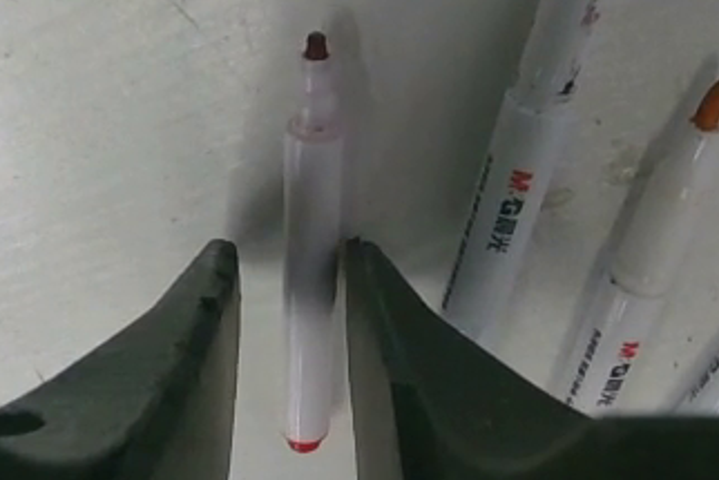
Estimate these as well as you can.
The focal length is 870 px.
<question>How far would the fingers have to move in a straight line to touch the orange-tipped pen at (x=708, y=114)? Reply in plain English.</question>
<answer>I estimate 69 mm.</answer>
<question>What distance lies between the white pen barrel at (x=525, y=150) and the tips of the gripper? Reply in plain English.</question>
<answer>45 mm, roughly.</answer>
